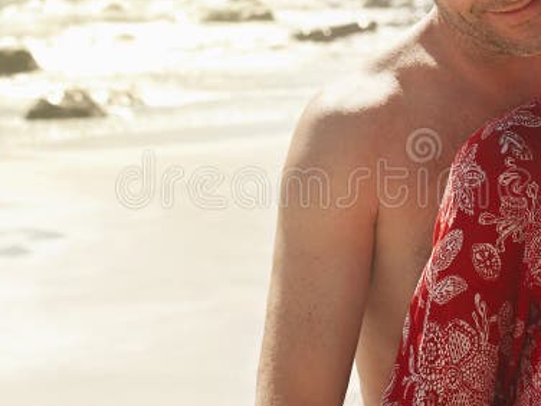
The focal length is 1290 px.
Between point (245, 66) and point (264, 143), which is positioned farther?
point (245, 66)

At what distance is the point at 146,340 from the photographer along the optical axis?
537cm

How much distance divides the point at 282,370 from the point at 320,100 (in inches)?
19.2

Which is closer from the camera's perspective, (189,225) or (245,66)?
(189,225)

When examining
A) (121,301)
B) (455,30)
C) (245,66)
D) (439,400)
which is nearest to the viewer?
(439,400)

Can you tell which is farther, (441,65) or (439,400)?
(441,65)

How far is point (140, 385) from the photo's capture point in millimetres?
4859

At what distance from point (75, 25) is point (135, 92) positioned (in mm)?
8088

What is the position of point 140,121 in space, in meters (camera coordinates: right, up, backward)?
(-1.02, 0.64, -10.16)

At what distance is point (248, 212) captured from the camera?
7.24 meters

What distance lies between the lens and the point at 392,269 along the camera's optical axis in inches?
88.0

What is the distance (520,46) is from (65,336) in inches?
140

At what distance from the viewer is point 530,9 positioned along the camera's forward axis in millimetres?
2241

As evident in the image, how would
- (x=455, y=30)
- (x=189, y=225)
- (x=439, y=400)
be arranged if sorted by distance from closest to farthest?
(x=439, y=400) → (x=455, y=30) → (x=189, y=225)

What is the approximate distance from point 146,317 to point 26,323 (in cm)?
51

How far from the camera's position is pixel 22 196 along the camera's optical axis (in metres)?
7.75

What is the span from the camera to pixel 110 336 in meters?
5.45

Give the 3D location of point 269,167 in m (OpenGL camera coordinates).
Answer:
(0.00, 0.22, -8.19)

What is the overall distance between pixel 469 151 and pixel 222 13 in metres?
17.6

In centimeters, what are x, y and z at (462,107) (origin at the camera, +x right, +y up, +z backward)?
(35, 17, -234)

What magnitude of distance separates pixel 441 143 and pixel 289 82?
9.95m

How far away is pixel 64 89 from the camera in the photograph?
10.8m

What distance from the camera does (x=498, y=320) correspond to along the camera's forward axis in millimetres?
1859
